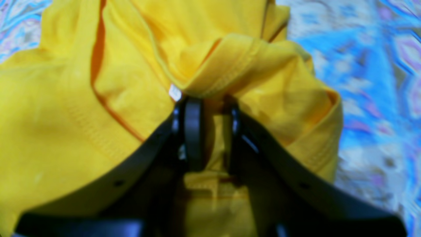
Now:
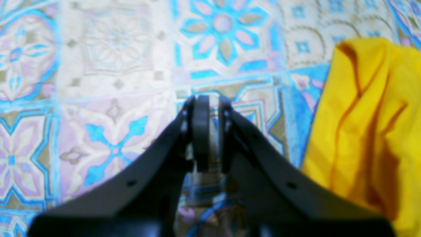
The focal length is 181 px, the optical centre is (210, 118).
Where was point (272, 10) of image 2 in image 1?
out of view
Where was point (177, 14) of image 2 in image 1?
out of view
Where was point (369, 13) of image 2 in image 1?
out of view
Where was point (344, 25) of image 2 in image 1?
out of view
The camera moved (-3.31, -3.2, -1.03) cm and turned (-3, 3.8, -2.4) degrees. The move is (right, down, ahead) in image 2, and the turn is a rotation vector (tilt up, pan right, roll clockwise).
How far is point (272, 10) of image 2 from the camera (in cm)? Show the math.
Same point in image 1: out of view, so can't triangulate
Depth ~ 15.4 cm
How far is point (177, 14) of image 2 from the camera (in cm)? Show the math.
Same point in image 1: out of view, so can't triangulate
Depth ~ 15.7 cm
